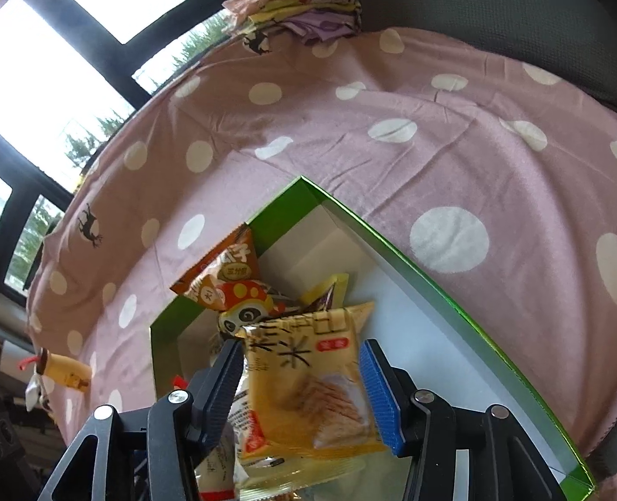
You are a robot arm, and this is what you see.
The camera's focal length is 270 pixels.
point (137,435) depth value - 5.6 centimetres.
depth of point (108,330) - 43.4 centimetres.
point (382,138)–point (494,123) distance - 15.1 centimetres.
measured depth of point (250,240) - 21.1 centimetres.
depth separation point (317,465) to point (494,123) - 12.6 centimetres.
